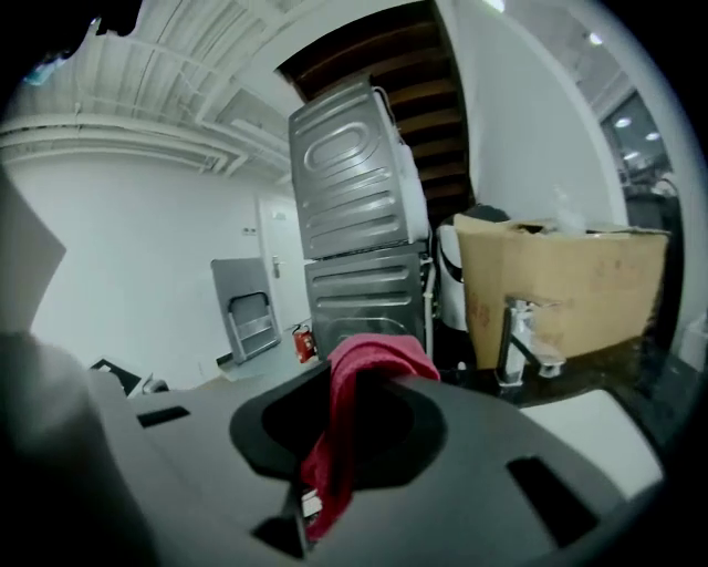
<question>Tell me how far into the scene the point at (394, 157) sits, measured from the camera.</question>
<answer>approximately 0.51 m</answer>
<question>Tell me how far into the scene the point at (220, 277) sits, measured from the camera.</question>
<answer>approximately 1.43 m</answer>
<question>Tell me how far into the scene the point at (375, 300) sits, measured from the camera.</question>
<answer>approximately 0.63 m</answer>
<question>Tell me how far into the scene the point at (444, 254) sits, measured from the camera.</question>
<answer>approximately 1.09 m</answer>
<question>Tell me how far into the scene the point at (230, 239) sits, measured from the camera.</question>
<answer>approximately 1.73 m</answer>
